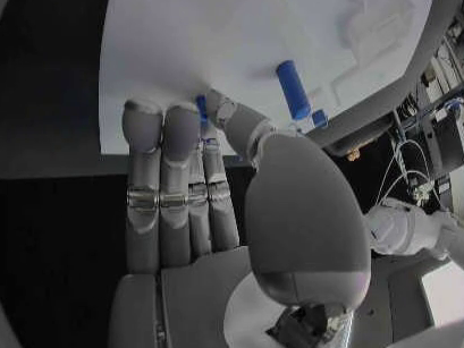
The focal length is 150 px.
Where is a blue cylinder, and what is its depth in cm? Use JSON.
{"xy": [294, 93], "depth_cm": 10.7}
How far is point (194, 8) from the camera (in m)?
0.068
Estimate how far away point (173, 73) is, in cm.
10.5
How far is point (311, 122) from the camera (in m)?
0.289
